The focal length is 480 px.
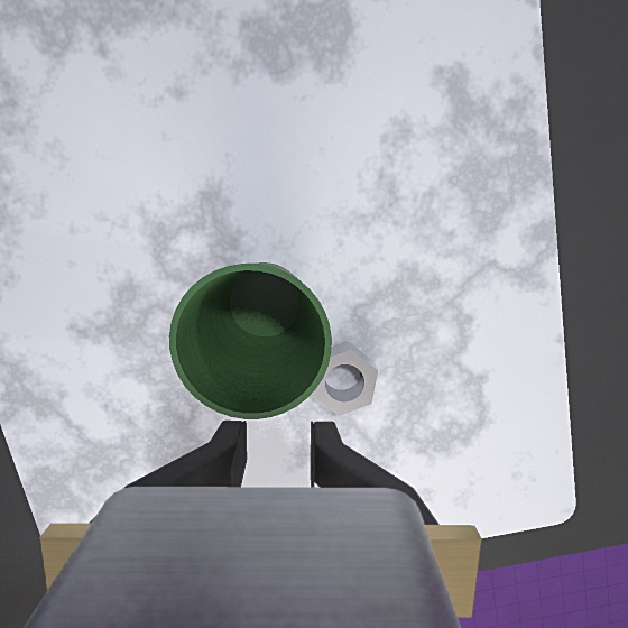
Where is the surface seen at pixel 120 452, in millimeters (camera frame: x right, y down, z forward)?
(-132, 94, 327)

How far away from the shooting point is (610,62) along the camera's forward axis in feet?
0.936

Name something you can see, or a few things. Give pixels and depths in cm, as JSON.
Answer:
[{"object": "cup", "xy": [250, 341], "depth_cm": 29.6}, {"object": "nut", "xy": [356, 391], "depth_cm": 31.0}]

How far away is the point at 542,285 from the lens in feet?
1.021

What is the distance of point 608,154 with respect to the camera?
0.974 feet

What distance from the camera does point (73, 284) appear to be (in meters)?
0.301

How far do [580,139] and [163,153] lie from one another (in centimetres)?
25.4

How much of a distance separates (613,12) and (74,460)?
438 millimetres

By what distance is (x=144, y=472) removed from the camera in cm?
33.0

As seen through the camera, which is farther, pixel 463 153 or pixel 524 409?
pixel 524 409

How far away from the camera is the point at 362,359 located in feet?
0.973

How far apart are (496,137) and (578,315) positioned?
129 mm

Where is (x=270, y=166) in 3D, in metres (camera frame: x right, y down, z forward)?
(-0.026, -0.089, 0.289)

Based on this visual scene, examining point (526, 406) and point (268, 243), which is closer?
point (268, 243)

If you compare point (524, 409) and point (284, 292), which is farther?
point (524, 409)

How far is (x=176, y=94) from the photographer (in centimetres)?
27.9

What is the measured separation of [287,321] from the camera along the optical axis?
30.6 centimetres

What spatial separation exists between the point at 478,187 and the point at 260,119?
139 millimetres
